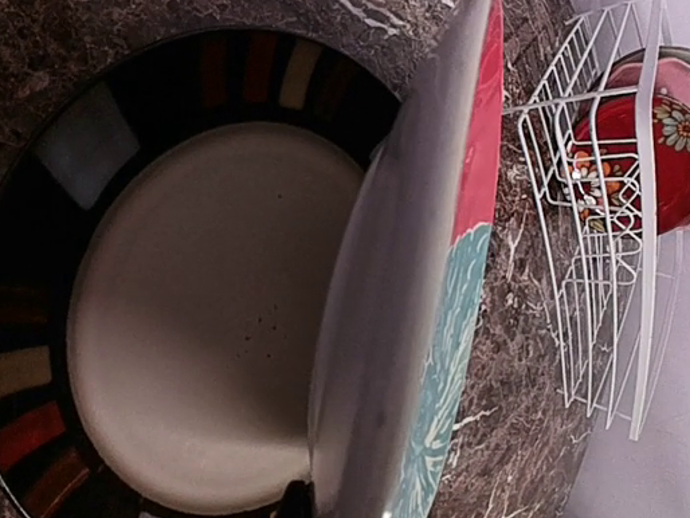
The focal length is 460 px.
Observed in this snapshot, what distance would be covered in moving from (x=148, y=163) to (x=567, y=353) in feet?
1.750

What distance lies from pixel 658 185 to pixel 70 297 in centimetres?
46.6

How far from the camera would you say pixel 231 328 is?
0.539 ft

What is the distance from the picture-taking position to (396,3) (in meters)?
0.225

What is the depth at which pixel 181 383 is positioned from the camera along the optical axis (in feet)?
0.494

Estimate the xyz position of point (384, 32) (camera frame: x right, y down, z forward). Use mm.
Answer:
(22, -118, 220)

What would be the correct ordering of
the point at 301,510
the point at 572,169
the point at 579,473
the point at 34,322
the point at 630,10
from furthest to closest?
the point at 579,473 > the point at 630,10 > the point at 572,169 > the point at 34,322 > the point at 301,510

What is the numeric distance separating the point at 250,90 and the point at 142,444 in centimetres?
12.9

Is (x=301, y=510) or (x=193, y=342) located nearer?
(x=301, y=510)

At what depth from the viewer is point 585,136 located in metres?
0.365

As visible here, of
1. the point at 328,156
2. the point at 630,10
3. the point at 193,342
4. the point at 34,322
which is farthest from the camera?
the point at 630,10

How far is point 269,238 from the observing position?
0.172 m

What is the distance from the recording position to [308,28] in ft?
0.608

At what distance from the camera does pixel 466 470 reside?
353 mm

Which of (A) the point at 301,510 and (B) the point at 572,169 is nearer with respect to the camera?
(A) the point at 301,510

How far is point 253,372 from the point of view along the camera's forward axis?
17.3 centimetres

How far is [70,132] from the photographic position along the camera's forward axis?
10.5cm

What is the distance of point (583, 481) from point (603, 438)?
0.098 meters

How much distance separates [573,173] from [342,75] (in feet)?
1.049

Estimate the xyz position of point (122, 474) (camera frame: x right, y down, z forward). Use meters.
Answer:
(-0.075, 0.074, 0.133)

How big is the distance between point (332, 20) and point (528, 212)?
0.818 ft

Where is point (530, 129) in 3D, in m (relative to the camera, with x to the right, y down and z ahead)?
(0.159, -0.109, 0.360)

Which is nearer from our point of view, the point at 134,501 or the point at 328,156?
the point at 134,501
